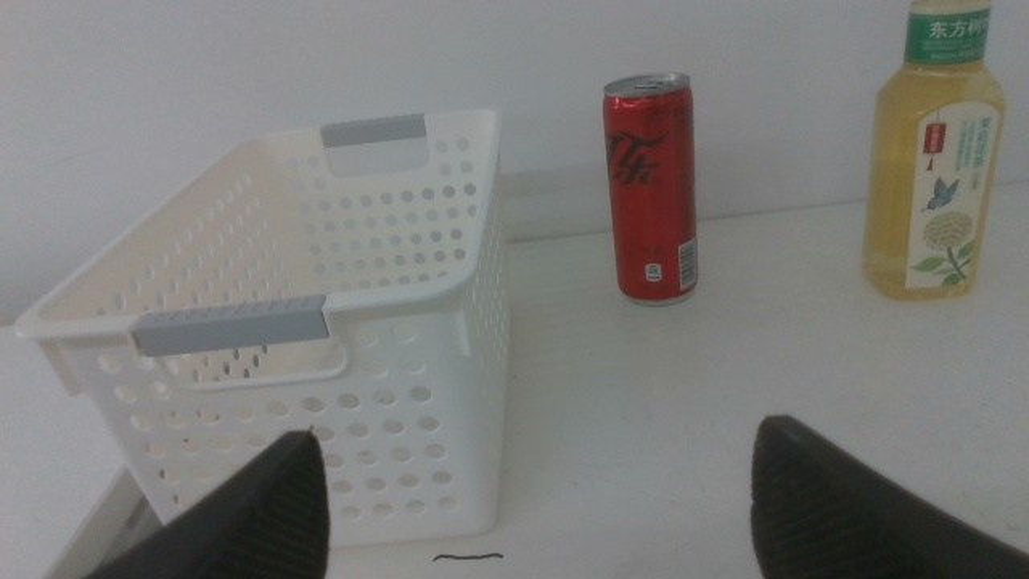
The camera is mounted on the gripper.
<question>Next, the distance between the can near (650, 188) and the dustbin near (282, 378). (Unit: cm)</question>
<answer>Looks like 26.8 cm.</answer>
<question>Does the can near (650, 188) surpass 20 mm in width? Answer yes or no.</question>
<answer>Yes</answer>
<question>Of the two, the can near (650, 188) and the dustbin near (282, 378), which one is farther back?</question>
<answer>The can is more distant.</answer>
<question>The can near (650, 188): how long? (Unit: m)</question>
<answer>0.151 m.</answer>
